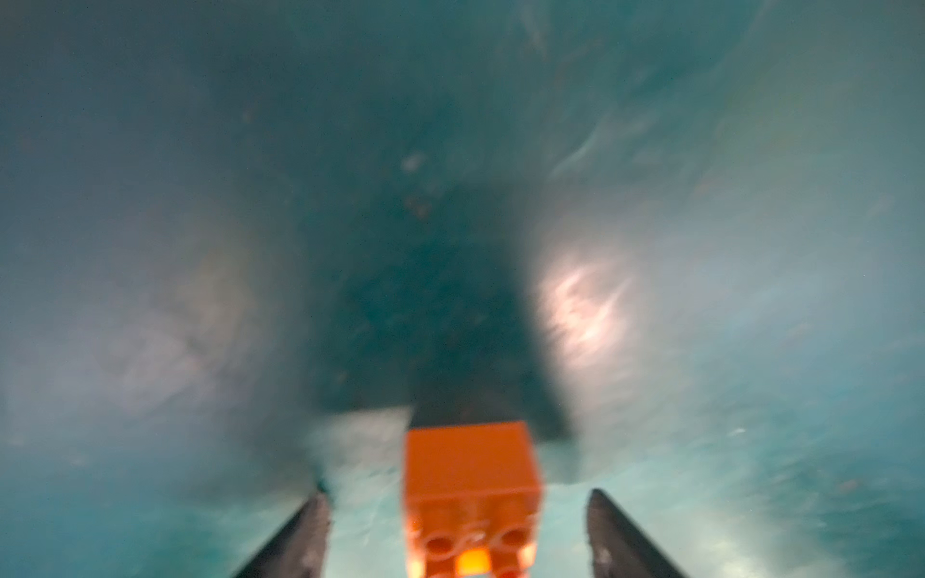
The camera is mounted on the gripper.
1. Q: fingertip offset to the orange brick seen at 470,480 in gripper frame? Answer in a sentence.
Getting the fingertips onto the orange brick seen at 470,480 requires moving 0 centimetres right, 2 centimetres up and 1 centimetre back.
